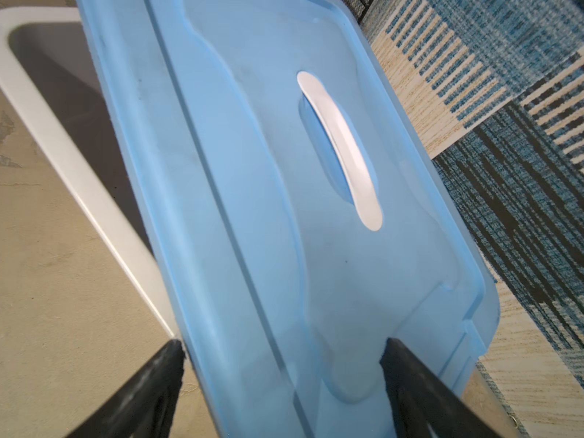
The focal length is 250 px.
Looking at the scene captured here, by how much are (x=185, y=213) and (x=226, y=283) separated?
2.9 cm

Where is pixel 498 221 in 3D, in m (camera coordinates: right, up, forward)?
(0.312, -0.003, 0.385)

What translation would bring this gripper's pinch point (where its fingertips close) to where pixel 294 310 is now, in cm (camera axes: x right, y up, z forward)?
(0.5, 1.1, 1.7)

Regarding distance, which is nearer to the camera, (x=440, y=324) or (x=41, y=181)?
(x=440, y=324)

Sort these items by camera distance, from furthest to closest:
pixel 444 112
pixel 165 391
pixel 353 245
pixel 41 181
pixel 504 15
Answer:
pixel 444 112, pixel 504 15, pixel 41 181, pixel 353 245, pixel 165 391

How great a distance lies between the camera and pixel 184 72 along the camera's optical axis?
0.382ft

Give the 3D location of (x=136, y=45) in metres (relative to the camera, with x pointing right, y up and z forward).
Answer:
(-0.068, 0.071, 0.104)

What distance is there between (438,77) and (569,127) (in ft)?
0.55

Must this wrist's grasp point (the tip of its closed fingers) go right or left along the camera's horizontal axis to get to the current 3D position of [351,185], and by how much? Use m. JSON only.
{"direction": "right", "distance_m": 0.042}

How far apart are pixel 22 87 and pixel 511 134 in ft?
1.62

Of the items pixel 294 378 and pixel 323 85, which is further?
pixel 323 85

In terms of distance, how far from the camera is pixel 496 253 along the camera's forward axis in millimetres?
398

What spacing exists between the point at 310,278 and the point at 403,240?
0.297 feet

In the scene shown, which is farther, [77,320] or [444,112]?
[444,112]

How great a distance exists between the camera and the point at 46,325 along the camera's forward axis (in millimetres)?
214

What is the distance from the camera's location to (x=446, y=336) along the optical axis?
16.5 centimetres

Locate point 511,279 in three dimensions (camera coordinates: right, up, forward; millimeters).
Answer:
(339, -87, 394)

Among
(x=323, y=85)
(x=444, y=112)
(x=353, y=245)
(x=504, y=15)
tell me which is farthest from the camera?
(x=444, y=112)

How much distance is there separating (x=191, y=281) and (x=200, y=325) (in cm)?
1.4

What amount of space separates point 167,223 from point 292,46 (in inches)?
6.20

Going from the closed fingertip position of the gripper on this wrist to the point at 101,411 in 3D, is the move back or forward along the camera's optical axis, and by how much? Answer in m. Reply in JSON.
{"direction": "back", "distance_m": 0.034}

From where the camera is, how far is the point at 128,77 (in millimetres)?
97

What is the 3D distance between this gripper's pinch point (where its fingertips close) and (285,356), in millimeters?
7

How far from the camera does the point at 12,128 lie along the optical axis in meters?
0.27

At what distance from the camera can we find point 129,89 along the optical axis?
0.10 metres

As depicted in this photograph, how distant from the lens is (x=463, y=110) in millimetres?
374

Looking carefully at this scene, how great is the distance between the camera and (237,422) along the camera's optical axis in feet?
0.27
